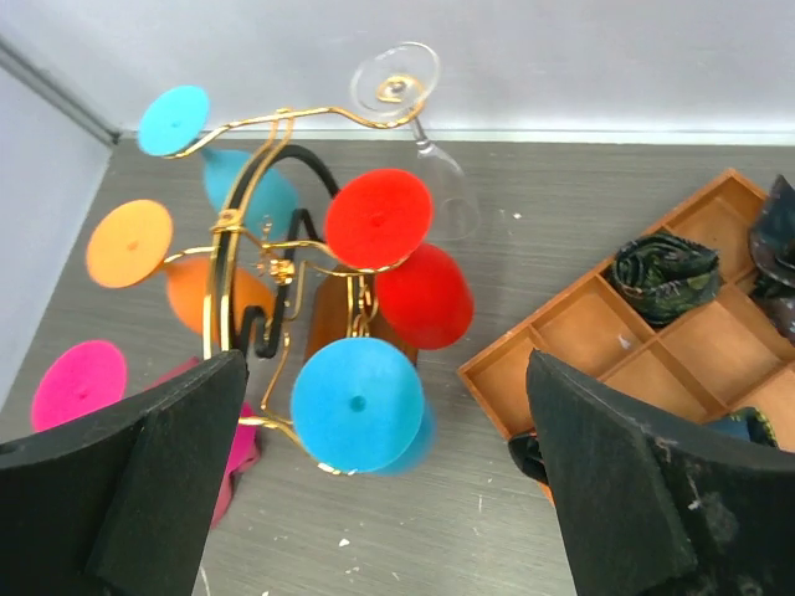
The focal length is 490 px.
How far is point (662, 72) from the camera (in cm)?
51.0
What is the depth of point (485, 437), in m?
0.515
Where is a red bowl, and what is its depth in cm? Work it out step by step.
Pixel: (426, 303)
Endpoints: (391, 326), (463, 275)
Span in pixels = √((463 - 391)² + (326 - 275)²) = 88 px
True span ≈ 7.2 cm
Depth = focal length · true span / span in pixels = 490 · 7.2 / 88 = 40.1 cm
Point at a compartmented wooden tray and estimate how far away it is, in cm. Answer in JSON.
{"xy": [718, 360], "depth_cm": 46.9}
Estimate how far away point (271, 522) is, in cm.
55.2
